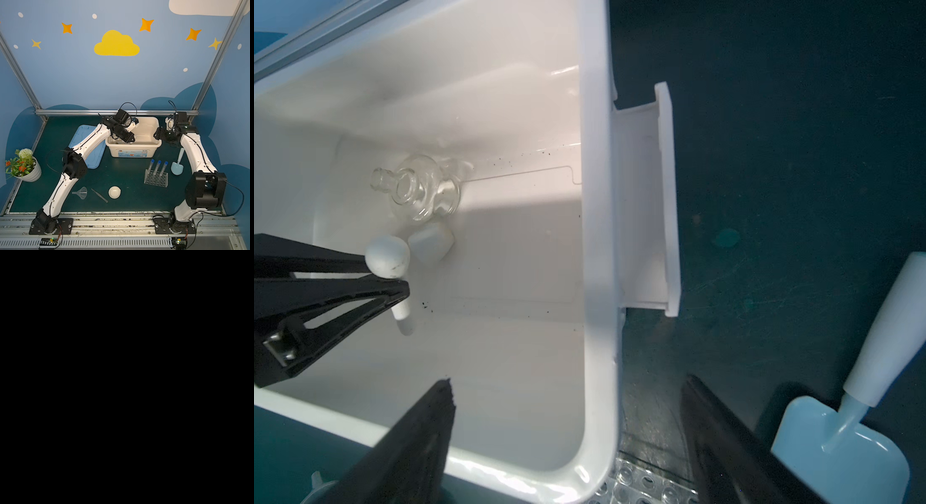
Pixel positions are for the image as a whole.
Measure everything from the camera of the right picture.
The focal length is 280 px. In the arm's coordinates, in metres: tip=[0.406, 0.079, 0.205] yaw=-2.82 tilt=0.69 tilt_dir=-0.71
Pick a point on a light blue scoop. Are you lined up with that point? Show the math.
Light blue scoop: at (853, 414)
Where the gripper would land, going straight down: (576, 372)
Offset right in the image: about 0.148 m
Offset up in the image: about -0.059 m
Image right, in the arm's axes = (cos(yaw), sin(yaw)) = (cos(-2.82), sin(-2.82)) = (-0.949, -0.316)
Image up, in the arm's axes = (-sin(yaw), cos(yaw)) = (0.316, -0.949)
Move = offset right * image right + offset up * image up = 0.148 * (-0.949, -0.316) + (-0.059) * (0.316, -0.949) = (-0.159, 0.009) m
Target = tip + move = (0.406, 0.079) + (-0.159, 0.009) = (0.247, 0.088) m
Length of the move = sqrt((-0.159)^2 + 0.009^2) = 0.159 m
Lined up (within 0.02 m)? 0.159 >= 0.02, so no
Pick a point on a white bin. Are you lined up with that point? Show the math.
White bin: at (594, 219)
Where the gripper would land, going straight down: (576, 372)
Offset right in the image: about 0.009 m
Offset up in the image: about 0.057 m
Image right, in the arm's axes = (cos(yaw), sin(yaw)) = (cos(-2.82), sin(-2.82)) = (-0.949, -0.316)
Image up, in the arm's axes = (-sin(yaw), cos(yaw)) = (0.316, -0.949)
Move = offset right * image right + offset up * image up = 0.009 * (-0.949, -0.316) + 0.057 * (0.316, -0.949) = (0.009, -0.057) m
Target = tip + move = (0.406, 0.079) + (0.009, -0.057) = (0.415, 0.022) m
Length of the move = sqrt(0.009^2 + (-0.057)^2) = 0.058 m
Lined up (within 0.02 m)? 0.058 >= 0.02, so no
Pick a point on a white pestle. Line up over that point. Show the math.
White pestle: at (386, 257)
Where the gripper would land, going straight down: (576, 372)
Offset right in the image: about -0.133 m
Offset up in the image: about 0.044 m
Image right, in the arm's axes = (cos(yaw), sin(yaw)) = (cos(-2.82), sin(-2.82)) = (-0.949, -0.316)
Image up, in the arm's axes = (-sin(yaw), cos(yaw)) = (0.316, -0.949)
Move = offset right * image right + offset up * image up = -0.133 * (-0.949, -0.316) + 0.044 * (0.316, -0.949) = (0.140, 0.000) m
Target = tip + move = (0.406, 0.079) + (0.140, 0.000) = (0.546, 0.079) m
Length of the move = sqrt(0.140^2 + 0.000^2) = 0.140 m
Lined up to begin with (within 0.02 m)? 0.140 >= 0.02, so no
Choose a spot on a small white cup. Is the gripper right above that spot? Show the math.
Small white cup: at (430, 245)
Where the gripper would land, going straight down: (576, 372)
Offset right in the image: about -0.226 m
Offset up in the image: about 0.063 m
Image right, in the arm's axes = (cos(yaw), sin(yaw)) = (cos(-2.82), sin(-2.82)) = (-0.949, -0.316)
Image up, in the arm's axes = (-sin(yaw), cos(yaw)) = (0.316, -0.949)
Move = offset right * image right + offset up * image up = -0.226 * (-0.949, -0.316) + 0.063 * (0.316, -0.949) = (0.234, 0.012) m
Target = tip + move = (0.406, 0.079) + (0.234, 0.012) = (0.640, 0.091) m
Length of the move = sqrt(0.234^2 + 0.012^2) = 0.234 m
Lined up (within 0.02 m)? 0.234 >= 0.02, so no
